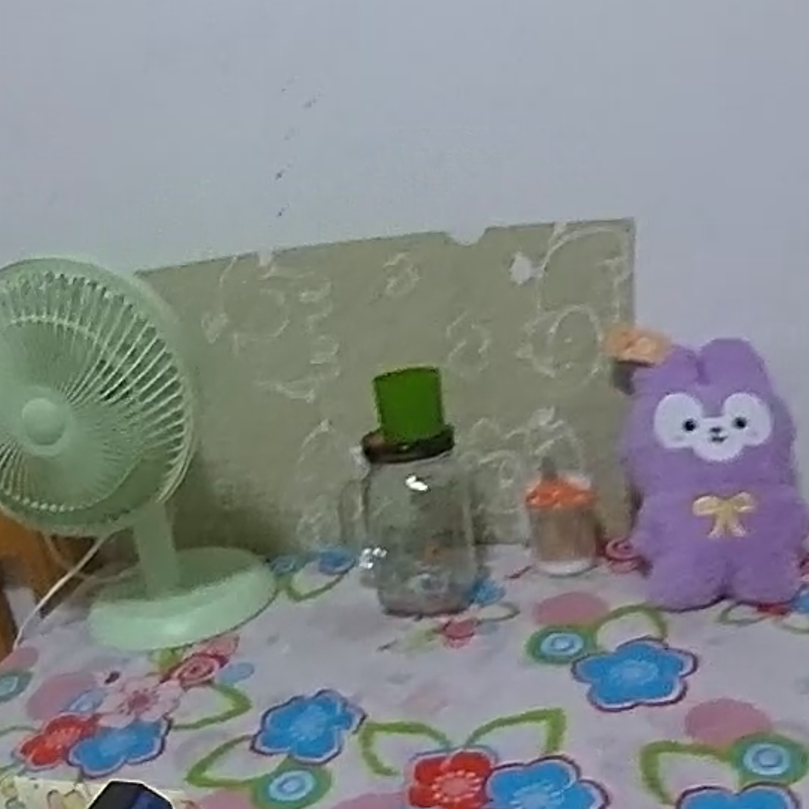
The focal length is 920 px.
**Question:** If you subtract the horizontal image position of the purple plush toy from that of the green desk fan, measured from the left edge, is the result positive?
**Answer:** no

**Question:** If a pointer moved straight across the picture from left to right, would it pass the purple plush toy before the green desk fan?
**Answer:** no

